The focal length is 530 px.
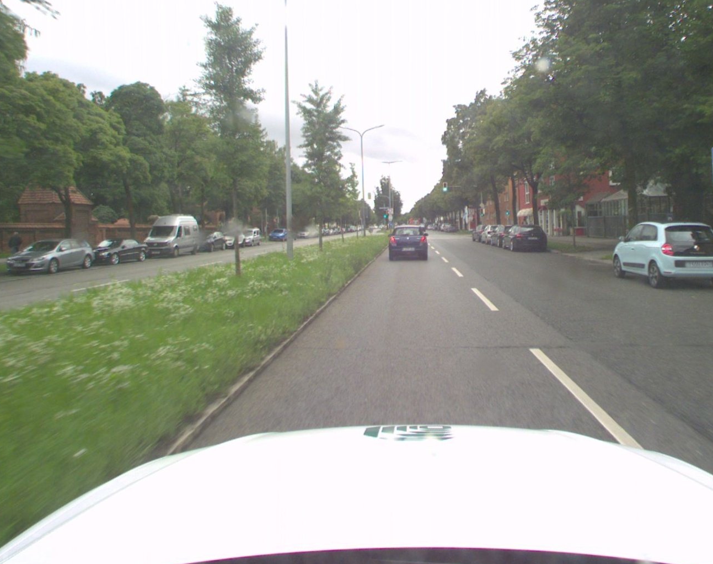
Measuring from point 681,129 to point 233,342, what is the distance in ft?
69.9

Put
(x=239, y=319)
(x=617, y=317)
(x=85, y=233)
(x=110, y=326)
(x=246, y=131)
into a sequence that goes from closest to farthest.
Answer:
(x=110, y=326) < (x=239, y=319) < (x=617, y=317) < (x=246, y=131) < (x=85, y=233)

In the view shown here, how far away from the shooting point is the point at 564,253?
25997 millimetres

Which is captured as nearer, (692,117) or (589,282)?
(589,282)

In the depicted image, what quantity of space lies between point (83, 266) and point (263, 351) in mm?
24105

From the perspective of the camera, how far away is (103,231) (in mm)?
48907

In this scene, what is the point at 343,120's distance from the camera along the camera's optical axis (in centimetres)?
2328

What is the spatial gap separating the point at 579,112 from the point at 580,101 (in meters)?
0.93

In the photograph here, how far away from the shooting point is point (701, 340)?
21.9 ft

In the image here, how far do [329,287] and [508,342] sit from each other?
17.0ft

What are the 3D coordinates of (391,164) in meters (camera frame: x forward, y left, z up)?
(76.90, -5.27, 17.11)

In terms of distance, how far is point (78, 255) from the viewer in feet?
87.0

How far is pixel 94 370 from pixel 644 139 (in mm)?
21750

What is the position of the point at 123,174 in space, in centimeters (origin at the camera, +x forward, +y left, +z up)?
(3234, 1365, 638)

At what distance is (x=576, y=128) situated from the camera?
19.5 meters

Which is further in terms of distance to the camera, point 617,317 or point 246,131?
point 246,131

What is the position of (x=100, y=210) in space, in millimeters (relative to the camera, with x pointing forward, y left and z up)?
(51327, 23540, 6766)

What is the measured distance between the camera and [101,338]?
237 inches

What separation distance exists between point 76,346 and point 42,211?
143 feet

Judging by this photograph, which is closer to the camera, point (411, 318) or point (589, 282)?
point (411, 318)

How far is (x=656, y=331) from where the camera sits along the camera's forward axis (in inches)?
284

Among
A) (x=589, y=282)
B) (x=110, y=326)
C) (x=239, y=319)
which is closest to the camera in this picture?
(x=110, y=326)

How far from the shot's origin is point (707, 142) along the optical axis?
58.7ft
